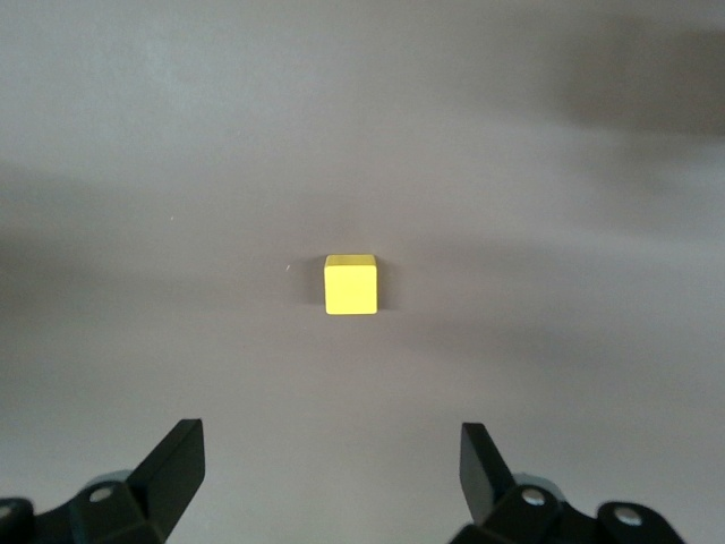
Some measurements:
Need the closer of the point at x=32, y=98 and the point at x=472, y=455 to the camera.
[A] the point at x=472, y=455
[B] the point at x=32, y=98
A
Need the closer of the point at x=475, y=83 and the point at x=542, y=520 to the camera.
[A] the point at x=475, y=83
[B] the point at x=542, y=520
B
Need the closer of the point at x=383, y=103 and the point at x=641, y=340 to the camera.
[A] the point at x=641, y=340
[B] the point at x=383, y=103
B
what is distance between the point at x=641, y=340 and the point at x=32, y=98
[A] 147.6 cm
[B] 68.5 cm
B
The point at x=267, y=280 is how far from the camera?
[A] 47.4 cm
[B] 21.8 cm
A
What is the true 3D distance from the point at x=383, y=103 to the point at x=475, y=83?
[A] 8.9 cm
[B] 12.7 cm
A
